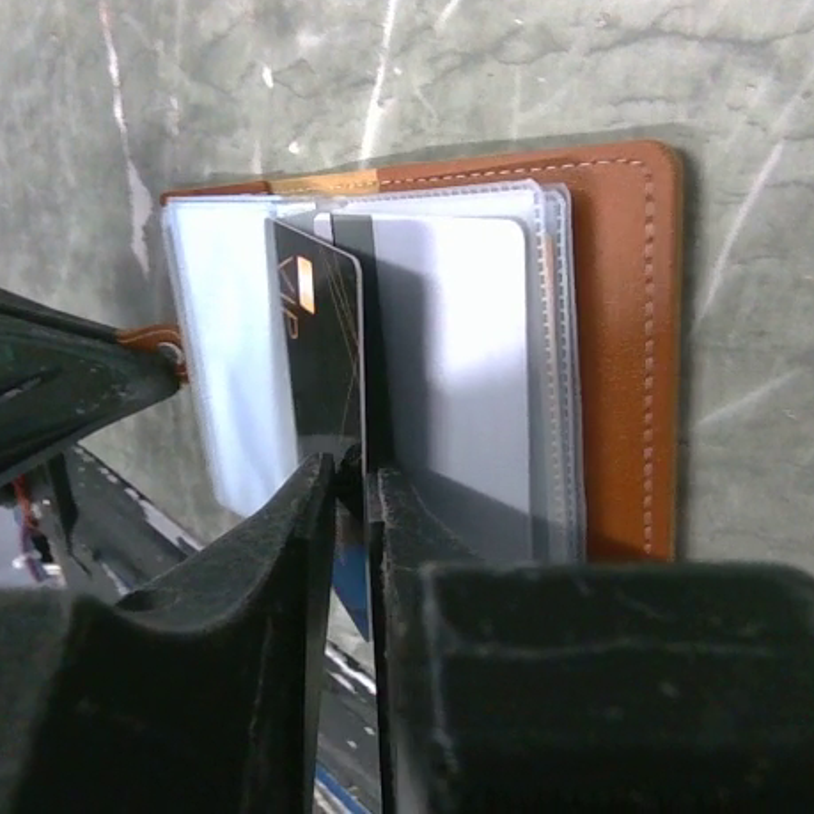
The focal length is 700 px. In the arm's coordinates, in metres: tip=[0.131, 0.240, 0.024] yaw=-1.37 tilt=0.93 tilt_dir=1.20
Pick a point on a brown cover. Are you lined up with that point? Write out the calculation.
Brown cover: at (623, 185)
Spot straight below the gripper: (368, 461)
Offset right in the picture ≈ 0.043 m
Offset up in the picture ≈ 0.062 m
Picture right, in the arm's axes = (cos(yaw), sin(yaw)) = (cos(-1.37), sin(-1.37)) = (0.199, -0.980)
Picture up, in the arm's axes = (-sin(yaw), cos(yaw)) = (0.980, 0.199)
Move = offset right · picture right + offset up · picture up = 0.043 · (0.199, -0.980) + 0.062 · (0.980, 0.199) = (0.069, -0.030) m
New position = tip + move = (0.131, 0.240) + (0.069, -0.030) = (0.200, 0.210) m
Length of the move = √(0.069² + (-0.030)²) = 0.075 m
Lined up (within 0.02 m)? 0.075 ≥ 0.02, so no
